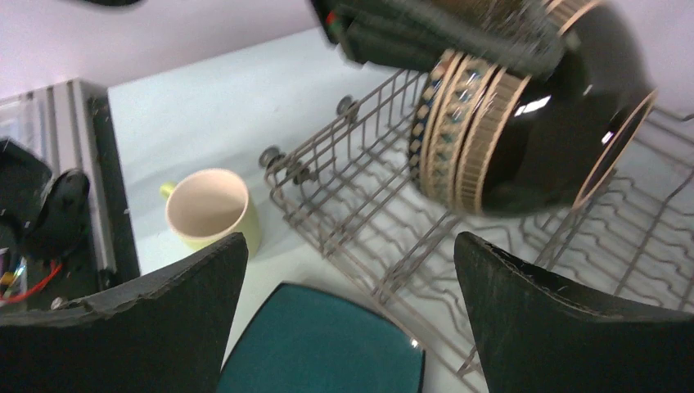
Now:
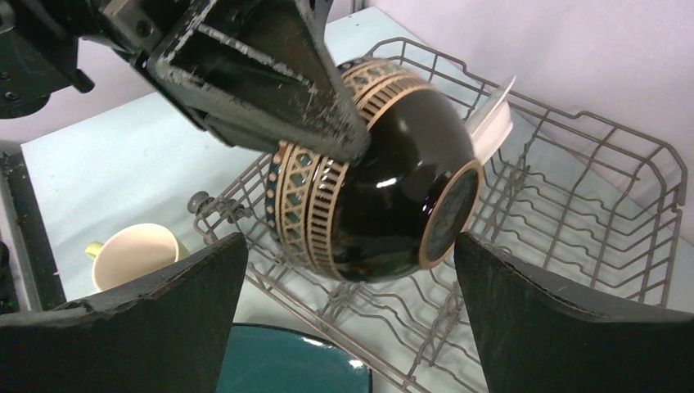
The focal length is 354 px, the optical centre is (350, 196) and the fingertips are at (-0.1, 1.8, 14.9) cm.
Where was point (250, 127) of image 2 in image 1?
[411, 34]
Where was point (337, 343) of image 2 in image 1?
[392, 318]
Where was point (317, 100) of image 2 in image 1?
[502, 2]
